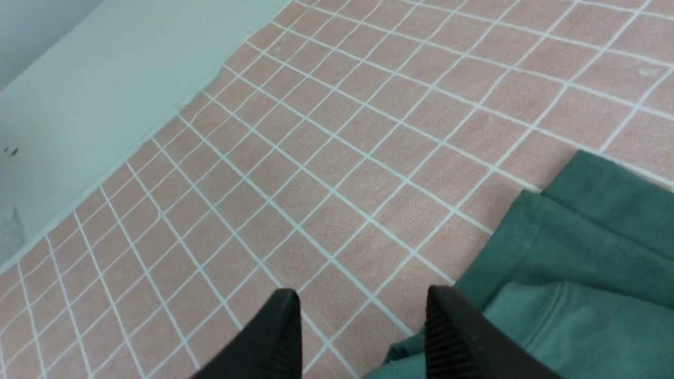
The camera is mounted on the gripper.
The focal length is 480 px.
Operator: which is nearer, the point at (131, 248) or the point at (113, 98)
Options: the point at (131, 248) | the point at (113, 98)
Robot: the point at (131, 248)
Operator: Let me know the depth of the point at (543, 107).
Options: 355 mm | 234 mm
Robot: 355 mm
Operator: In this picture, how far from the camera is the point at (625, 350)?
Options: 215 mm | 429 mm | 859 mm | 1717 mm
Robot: 215 mm
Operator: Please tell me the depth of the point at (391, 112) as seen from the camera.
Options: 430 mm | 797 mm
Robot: 430 mm
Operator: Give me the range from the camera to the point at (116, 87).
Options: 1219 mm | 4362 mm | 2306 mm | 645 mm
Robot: 645 mm
